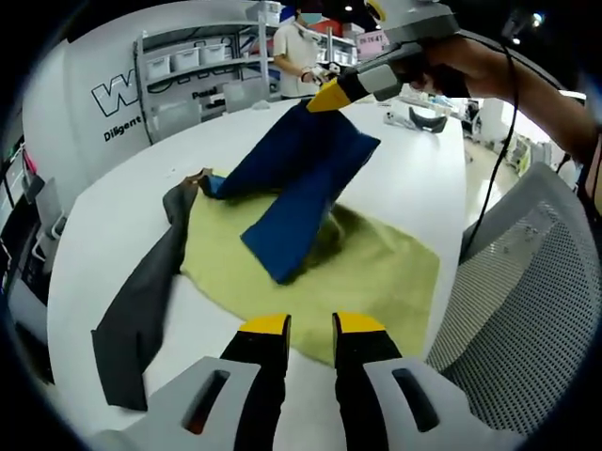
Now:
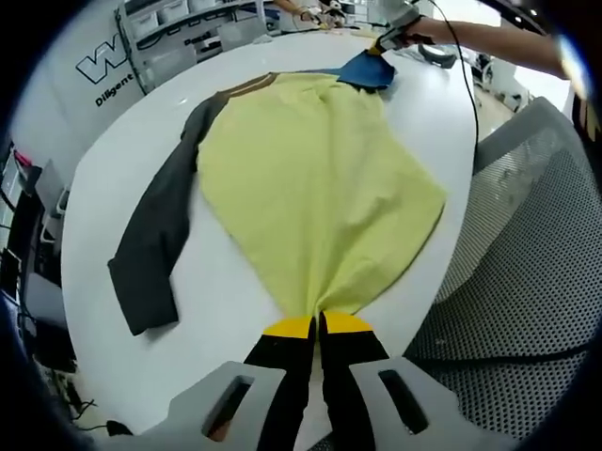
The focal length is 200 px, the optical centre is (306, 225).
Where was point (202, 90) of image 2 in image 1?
[194, 163]
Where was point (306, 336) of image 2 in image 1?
on the gripper
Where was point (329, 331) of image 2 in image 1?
on the gripper
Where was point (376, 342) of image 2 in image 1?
on the gripper
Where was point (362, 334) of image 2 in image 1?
on the gripper
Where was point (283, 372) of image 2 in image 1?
on the gripper
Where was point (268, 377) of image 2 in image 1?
on the gripper
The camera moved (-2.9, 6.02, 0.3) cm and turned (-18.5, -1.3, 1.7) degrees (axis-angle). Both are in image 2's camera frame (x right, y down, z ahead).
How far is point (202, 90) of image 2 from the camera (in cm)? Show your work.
Same point in image 1: (194, 163)
Lens distortion: too large to triangulate
Depth ≈ 36.7 cm
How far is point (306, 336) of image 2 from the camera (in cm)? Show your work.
Same point in image 1: it moves with the camera, so can't triangulate
Depth ≈ 8.5 cm
